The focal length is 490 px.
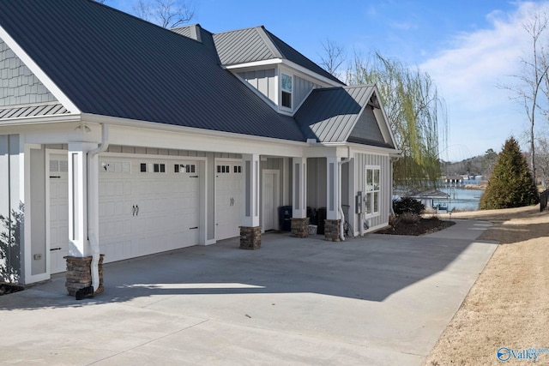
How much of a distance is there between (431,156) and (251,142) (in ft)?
48.6

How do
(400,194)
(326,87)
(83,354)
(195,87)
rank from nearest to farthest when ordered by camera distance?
(83,354) → (195,87) → (326,87) → (400,194)

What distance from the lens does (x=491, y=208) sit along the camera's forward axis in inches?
1174

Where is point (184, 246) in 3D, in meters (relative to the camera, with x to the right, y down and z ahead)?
(-2.36, 1.67, 12.88)

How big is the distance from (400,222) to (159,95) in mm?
12333

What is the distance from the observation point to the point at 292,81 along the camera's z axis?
16.5 metres

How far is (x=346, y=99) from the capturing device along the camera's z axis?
643 inches

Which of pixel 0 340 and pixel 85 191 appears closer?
pixel 0 340

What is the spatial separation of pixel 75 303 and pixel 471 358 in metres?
5.65

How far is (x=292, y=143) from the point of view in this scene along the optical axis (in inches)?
544

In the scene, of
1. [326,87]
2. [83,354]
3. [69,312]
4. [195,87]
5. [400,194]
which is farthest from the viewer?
[400,194]

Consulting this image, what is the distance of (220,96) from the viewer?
13.2 m

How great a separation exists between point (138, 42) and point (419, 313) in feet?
30.4

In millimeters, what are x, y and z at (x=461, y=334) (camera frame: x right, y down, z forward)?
(2318, 1878, 6059)

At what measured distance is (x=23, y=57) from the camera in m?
8.14

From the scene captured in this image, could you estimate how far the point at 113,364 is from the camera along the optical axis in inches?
199

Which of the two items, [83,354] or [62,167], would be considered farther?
[62,167]

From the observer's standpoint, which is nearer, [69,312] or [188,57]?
[69,312]

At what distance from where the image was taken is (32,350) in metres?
5.46

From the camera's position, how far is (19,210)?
8578mm

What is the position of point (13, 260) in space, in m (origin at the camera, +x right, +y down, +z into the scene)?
(-4.62, 1.37, 8.67)

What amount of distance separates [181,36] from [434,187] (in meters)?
15.3

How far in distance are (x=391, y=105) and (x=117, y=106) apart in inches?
732
